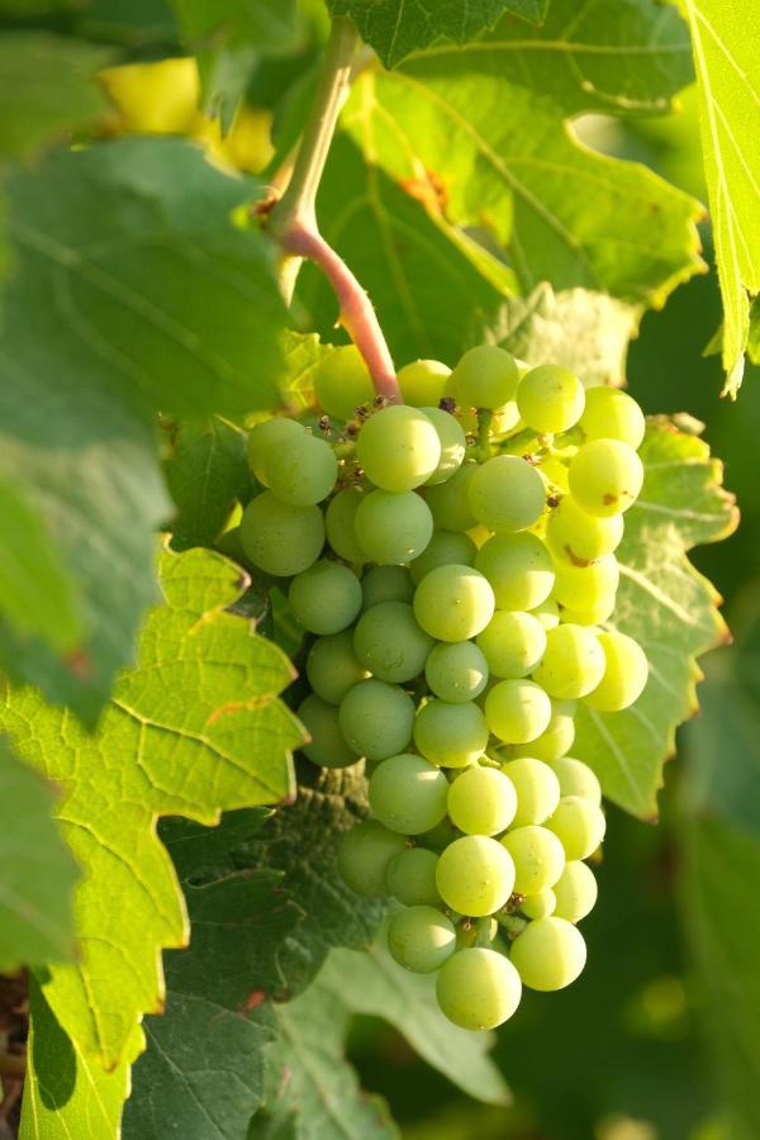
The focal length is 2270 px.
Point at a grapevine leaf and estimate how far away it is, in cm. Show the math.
Position in the image: (661, 613)
Edges: (631, 811), (692, 435)
Size in the image = √((692 - 631)² + (811 - 435)²) = 381 px
Actual size ≈ 8.5 cm
Distance = focal length · actual size / size in the image = 2270 · 8.5 / 381 = 50.6 cm
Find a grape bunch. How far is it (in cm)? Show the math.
Position in the image: (460, 645)
Edges: (435, 361), (495, 1025)
Size in the image = √((495 - 435)² + (1025 - 361)²) = 667 px
Actual size ≈ 12.9 cm
Distance = focal length · actual size / size in the image = 2270 · 12.9 / 667 = 43.9 cm
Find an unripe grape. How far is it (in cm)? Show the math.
Position in the image: (281, 535)
Edges: (243, 514), (318, 555)
Size in the image = √((318 - 243)² + (555 - 514)²) = 85 px
Actual size ≈ 1.6 cm
Distance = focal length · actual size / size in the image = 2270 · 1.6 / 85 = 42.7 cm
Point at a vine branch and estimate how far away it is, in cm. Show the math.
Position in the image: (303, 214)
Edges: (333, 20), (379, 393)
Size in the image = √((379 - 333)² + (393 - 20)²) = 376 px
Actual size ≈ 7.8 cm
Distance = focal length · actual size / size in the image = 2270 · 7.8 / 376 = 47.1 cm
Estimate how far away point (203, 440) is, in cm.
45.4
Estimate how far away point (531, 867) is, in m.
0.428
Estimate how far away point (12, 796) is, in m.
0.358
